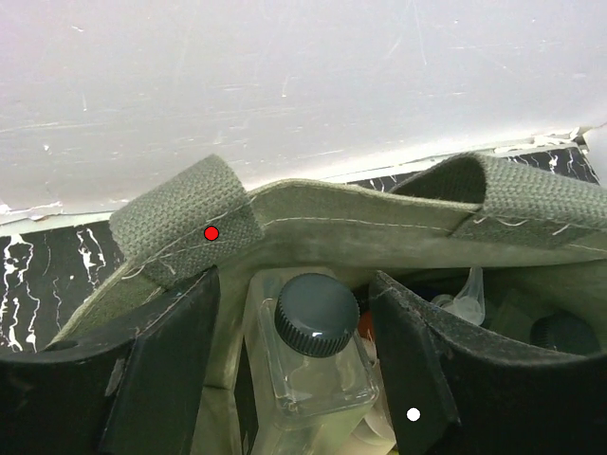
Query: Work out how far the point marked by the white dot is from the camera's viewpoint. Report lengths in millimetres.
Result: 91mm
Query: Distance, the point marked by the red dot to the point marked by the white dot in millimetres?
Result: 77mm
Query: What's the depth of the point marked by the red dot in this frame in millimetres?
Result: 120mm
